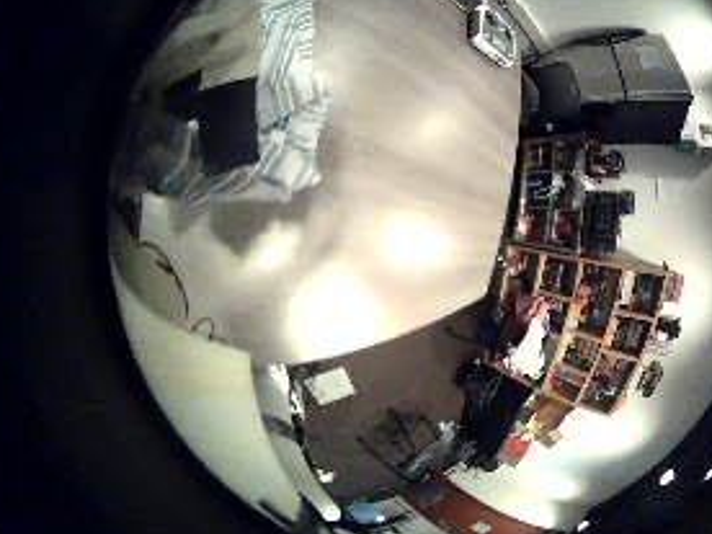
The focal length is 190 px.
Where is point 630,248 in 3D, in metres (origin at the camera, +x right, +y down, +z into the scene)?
(2.173, 0.050, 0.487)

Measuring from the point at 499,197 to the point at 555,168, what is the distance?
1.66 m

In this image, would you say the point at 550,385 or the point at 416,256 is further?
the point at 550,385

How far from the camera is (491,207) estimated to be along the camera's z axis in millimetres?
380

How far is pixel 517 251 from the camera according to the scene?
1.51 meters

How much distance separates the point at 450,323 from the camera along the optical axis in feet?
5.21

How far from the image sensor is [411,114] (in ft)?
0.88

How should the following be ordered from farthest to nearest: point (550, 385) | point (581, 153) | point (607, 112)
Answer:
1. point (550, 385)
2. point (581, 153)
3. point (607, 112)

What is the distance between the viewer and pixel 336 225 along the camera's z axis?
0.988 ft

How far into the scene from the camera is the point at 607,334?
658 millimetres

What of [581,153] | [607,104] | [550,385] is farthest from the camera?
[550,385]

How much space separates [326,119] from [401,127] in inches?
4.93

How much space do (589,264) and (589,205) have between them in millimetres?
575

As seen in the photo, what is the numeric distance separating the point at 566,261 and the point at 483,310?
102.0 centimetres

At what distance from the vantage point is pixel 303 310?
32.6cm

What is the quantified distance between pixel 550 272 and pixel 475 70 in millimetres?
1949

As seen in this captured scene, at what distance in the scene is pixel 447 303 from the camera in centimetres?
41.7

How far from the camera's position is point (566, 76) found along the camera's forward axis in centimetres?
29.0

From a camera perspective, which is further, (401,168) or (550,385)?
(550,385)

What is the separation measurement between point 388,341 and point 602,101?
2419mm

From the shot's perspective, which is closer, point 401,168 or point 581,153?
point 401,168

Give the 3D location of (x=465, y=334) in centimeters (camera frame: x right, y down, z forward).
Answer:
(99.1, 71.9, 171.0)

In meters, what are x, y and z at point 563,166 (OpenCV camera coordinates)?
(1.869, -0.907, 0.906)
